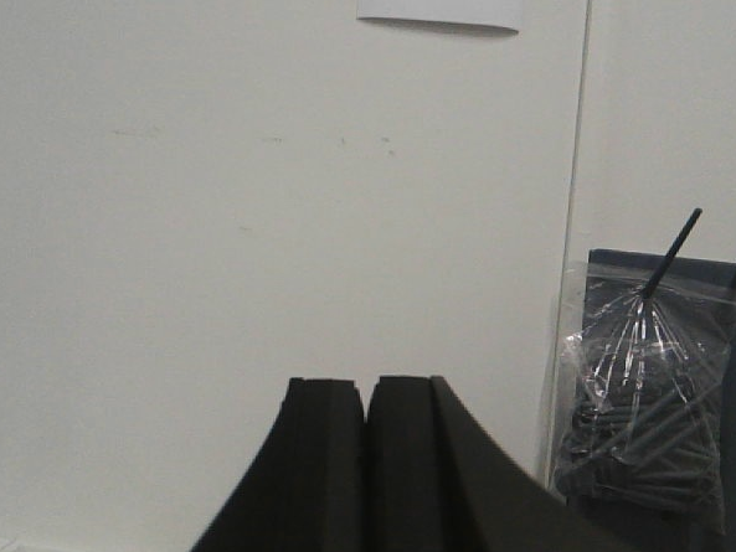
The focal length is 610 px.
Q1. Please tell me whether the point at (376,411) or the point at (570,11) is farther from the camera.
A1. the point at (570,11)

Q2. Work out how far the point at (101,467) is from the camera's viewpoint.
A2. 77.2 centimetres

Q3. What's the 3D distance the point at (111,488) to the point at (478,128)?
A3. 64.3 centimetres

